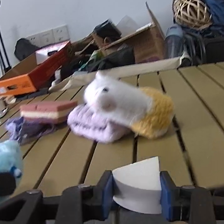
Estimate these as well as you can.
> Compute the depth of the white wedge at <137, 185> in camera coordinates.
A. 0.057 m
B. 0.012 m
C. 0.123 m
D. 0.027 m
C. 0.123 m
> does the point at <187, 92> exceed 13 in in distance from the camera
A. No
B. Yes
B. Yes
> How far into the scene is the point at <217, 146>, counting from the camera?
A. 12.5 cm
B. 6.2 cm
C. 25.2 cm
C. 25.2 cm
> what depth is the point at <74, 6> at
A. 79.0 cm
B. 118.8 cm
B. 118.8 cm
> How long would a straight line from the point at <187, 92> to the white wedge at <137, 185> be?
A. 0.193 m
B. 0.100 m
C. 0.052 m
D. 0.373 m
D. 0.373 m
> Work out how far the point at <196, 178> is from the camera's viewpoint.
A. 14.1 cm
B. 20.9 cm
B. 20.9 cm
